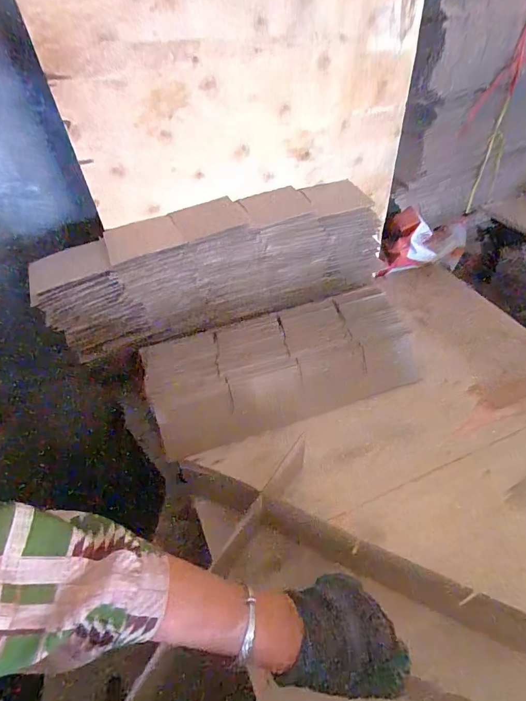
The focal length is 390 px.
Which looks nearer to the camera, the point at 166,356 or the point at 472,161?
the point at 166,356

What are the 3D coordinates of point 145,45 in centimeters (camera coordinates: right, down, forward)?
(-13.5, -35.3, 46.2)

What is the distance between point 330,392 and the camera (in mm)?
742

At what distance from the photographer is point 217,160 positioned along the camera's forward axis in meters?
0.660

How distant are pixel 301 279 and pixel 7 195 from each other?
20.87 inches

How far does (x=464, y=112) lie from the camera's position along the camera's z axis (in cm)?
82.7

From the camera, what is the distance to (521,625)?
424mm

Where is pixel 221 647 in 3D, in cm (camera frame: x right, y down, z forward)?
(-3.5, 24.8, 32.4)

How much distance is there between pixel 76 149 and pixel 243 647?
25.25 inches

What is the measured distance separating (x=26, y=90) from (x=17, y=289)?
1.096 feet

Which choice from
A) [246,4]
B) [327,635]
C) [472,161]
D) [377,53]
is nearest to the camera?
[327,635]

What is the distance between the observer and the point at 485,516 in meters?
0.607

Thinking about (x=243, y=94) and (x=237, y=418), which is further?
(x=237, y=418)

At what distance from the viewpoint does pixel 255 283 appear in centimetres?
78.0

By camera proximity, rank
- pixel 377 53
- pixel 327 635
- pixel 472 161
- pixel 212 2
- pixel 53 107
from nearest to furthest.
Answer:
pixel 327 635 → pixel 212 2 → pixel 53 107 → pixel 377 53 → pixel 472 161

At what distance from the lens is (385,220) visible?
0.933 metres

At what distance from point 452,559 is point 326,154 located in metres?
0.710

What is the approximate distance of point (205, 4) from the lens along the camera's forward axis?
388 mm

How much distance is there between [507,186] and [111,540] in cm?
127.5

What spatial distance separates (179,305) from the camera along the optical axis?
72.3 centimetres

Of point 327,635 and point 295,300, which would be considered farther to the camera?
point 295,300

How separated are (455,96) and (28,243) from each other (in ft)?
2.883

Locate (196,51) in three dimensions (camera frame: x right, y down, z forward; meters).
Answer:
(-0.076, -0.345, 0.460)
